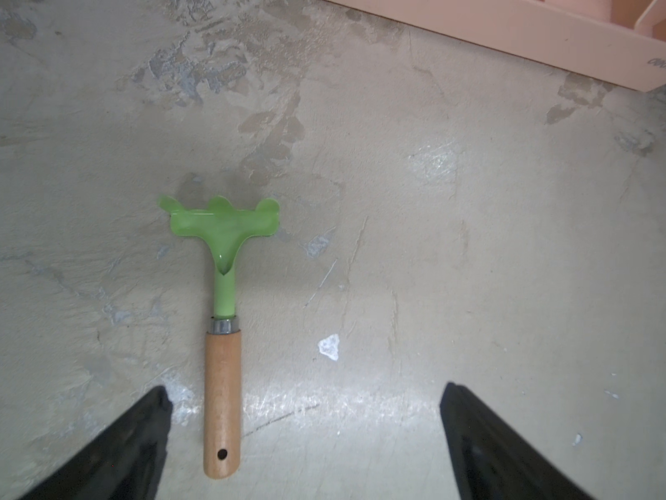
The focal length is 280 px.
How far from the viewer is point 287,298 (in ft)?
0.652

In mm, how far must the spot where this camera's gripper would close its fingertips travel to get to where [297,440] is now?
126

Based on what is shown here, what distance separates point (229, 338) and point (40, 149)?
169mm

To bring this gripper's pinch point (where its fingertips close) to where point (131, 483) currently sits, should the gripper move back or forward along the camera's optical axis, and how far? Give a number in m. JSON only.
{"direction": "back", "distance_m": 0.020}

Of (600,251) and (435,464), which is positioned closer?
(435,464)

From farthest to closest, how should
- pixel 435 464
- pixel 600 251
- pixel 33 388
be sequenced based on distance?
pixel 600 251
pixel 435 464
pixel 33 388

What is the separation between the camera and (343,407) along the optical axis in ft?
0.670

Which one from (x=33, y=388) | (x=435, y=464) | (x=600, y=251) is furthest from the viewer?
(x=600, y=251)

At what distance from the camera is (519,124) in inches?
9.91

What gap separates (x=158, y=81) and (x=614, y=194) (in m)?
0.390

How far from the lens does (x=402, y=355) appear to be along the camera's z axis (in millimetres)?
217

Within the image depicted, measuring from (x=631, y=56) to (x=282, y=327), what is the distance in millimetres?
342

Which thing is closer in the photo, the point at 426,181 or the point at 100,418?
the point at 100,418

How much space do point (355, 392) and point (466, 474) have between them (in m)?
0.124

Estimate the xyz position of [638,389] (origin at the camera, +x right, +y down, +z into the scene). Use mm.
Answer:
(262, 112, 268)

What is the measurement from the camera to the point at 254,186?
19.7 centimetres

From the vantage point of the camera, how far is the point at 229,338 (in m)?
0.171

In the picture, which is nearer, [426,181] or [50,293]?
[50,293]

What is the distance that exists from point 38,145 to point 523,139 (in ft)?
1.202

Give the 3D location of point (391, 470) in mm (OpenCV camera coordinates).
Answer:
(41, 149, 211)

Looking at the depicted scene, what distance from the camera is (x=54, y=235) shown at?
16.6 cm

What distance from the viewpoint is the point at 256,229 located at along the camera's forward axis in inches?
7.44

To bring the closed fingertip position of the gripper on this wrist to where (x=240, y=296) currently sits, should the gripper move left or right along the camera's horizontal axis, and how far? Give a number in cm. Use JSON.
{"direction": "left", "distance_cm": 5.7}

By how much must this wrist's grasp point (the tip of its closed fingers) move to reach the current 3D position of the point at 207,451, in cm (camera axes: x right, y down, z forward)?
(-6.7, 6.4, 6.7)

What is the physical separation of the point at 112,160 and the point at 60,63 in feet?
0.232

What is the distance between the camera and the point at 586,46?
0.236 meters

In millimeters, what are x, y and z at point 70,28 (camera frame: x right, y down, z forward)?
(-179, -142, 173)
